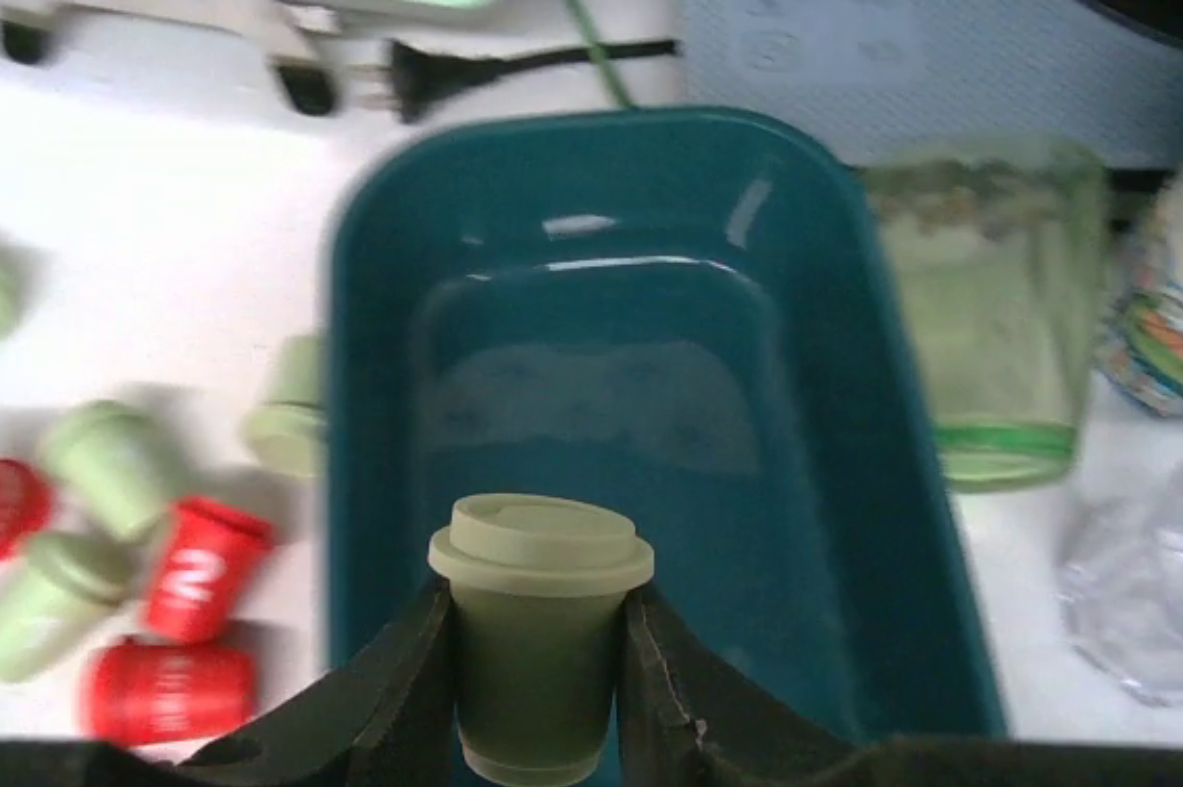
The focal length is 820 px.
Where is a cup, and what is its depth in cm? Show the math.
Position in the image: (67, 584)
Endpoints: (4, 681), (95, 539)
Apparent span = sqrt((95 - 4)^2 + (681 - 539)^2) = 169 px
Actual span ≈ 5.0 cm
Depth = focal length * actual span / apparent span = 820 * 5.0 / 169 = 24.3 cm
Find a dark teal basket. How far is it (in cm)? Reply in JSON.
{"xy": [632, 313], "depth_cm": 30.2}
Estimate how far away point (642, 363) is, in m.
0.30
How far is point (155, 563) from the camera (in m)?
0.28
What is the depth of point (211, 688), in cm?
24.0
